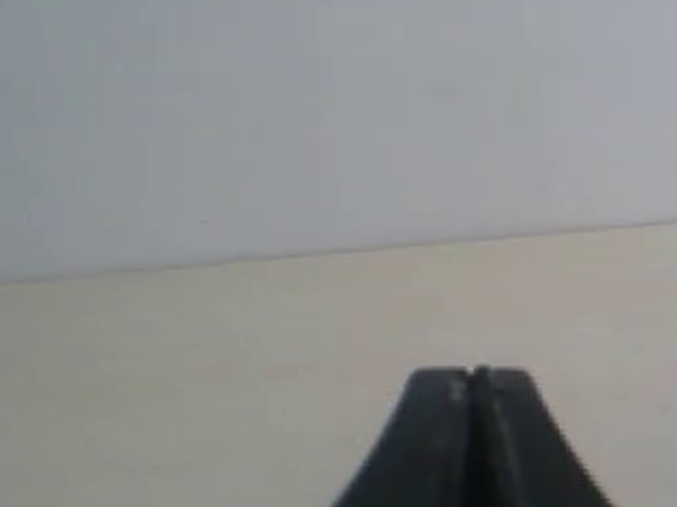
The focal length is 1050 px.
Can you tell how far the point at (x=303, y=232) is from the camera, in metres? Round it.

~0.78 m

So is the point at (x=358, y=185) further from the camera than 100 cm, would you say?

no

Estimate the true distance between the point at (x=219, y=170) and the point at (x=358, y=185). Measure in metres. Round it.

~0.10 m

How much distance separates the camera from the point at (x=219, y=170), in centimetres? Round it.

~75 cm

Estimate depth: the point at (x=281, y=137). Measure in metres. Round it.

~0.74 m

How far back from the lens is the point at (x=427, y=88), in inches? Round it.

~29 in

